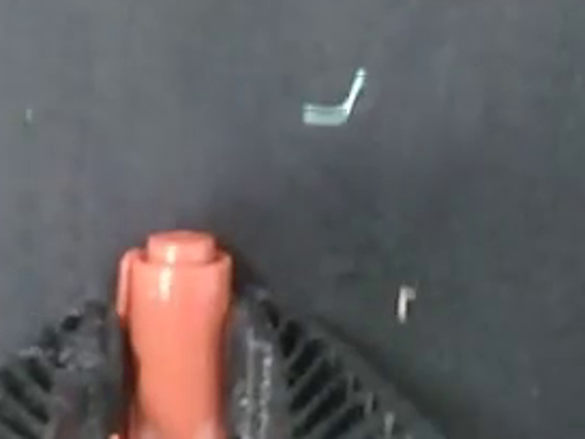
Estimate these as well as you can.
* **distance camera to the pen at pixel <174, 414>:** 12.1 centimetres
* **depth at point <275, 22>:** 11.7 centimetres
* **point <583, 395> observed depth:** 13.2 centimetres
* **point <380, 71> distance to camera:** 12.0 centimetres
* **depth at point <249, 382>:** 11.4 centimetres
* **camera depth of point <521, 88>:** 12.1 centimetres
* **camera-to-point <256, 322> distance:** 11.8 centimetres
* **Euclidean the pen at pixel <174, 414>–point <256, 322>:** 1.6 centimetres
